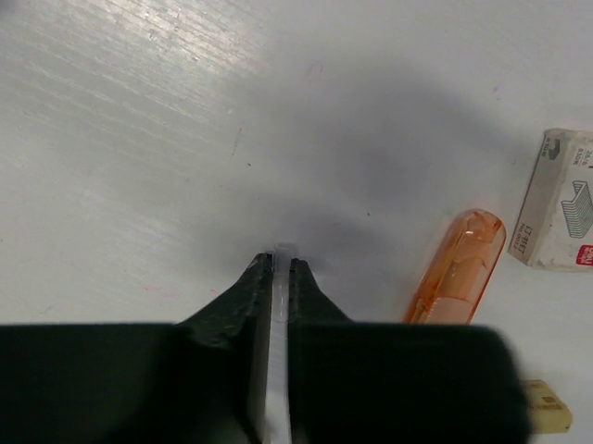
The spot at (197, 212) — depth? Answer: Around 14 cm.
For this image, determine the depth of the spot at (238, 193). Answer: Looks like 14 cm.
Range to the spot at (592, 218)? Answer: It's roughly 14 cm from the lens.
Is distance camera to the spot at (473, 230) smaller than 11 cm? True or false? Answer: false
In the actual world, the spot at (238, 193) is how far from the spot at (473, 230)? Answer: Estimated: 9 cm.
depth from camera for the spot at (354, 151) Answer: The depth is 14 cm.
How far is the spot at (374, 124) away from the spot at (197, 212)? Answer: Close to 7 cm.
Between the spot at (522, 107) and the spot at (354, 151), how far is it? Answer: I get 7 cm.
